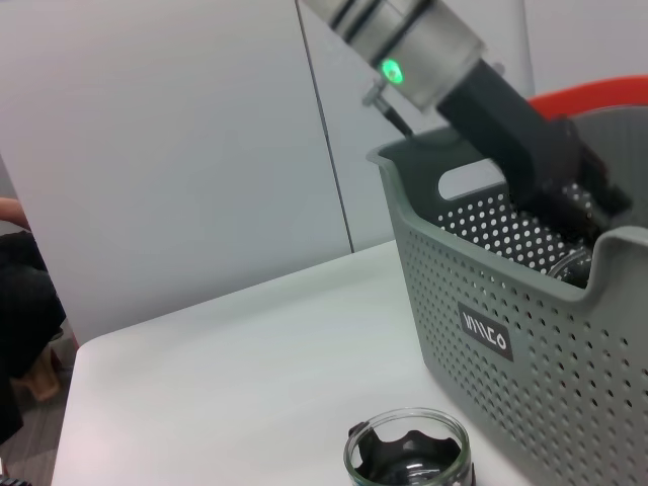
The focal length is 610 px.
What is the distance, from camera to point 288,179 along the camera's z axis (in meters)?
0.84

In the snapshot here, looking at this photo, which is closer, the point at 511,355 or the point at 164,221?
the point at 511,355

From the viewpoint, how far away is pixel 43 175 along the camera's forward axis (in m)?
0.78

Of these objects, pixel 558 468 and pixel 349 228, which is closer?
pixel 558 468

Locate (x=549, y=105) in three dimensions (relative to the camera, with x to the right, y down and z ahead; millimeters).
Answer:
(194, -124, 548)

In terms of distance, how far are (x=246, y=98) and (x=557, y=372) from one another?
0.59 m

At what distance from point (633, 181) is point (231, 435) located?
0.42 metres

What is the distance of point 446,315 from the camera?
0.43 meters

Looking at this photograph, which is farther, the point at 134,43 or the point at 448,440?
the point at 134,43

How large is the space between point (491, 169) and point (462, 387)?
531mm

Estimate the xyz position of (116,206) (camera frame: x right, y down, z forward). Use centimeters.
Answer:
(-28.0, -5.2, 81.1)

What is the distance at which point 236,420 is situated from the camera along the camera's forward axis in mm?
546

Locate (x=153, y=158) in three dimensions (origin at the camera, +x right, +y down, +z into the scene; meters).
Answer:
(-0.230, -0.113, 0.799)

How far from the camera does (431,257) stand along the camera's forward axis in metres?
0.42

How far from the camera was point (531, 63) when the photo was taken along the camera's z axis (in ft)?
2.83

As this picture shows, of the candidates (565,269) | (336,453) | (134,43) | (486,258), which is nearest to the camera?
(486,258)

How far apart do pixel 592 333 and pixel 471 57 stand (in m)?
0.20

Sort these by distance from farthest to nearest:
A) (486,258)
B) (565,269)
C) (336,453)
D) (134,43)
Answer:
(134,43), (565,269), (336,453), (486,258)

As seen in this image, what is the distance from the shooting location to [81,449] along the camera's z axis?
56.5 cm

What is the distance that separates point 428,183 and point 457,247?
18.1 centimetres

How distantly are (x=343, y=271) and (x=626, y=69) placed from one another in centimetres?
42.4

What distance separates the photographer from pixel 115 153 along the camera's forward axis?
0.79m

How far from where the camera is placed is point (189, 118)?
79.2 cm
